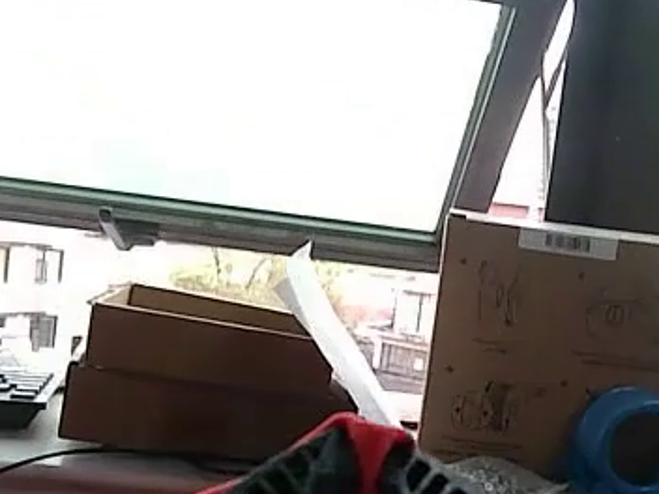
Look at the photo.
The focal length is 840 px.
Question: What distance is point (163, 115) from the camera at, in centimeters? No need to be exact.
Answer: 93 centimeters

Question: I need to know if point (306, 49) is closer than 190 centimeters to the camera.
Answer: Yes

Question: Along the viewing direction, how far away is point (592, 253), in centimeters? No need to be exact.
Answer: 57 centimeters

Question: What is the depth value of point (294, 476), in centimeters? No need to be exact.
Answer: 12 centimeters

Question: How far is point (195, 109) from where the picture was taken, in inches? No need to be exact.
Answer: 36 inches

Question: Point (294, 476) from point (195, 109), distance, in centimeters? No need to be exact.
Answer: 83 centimeters

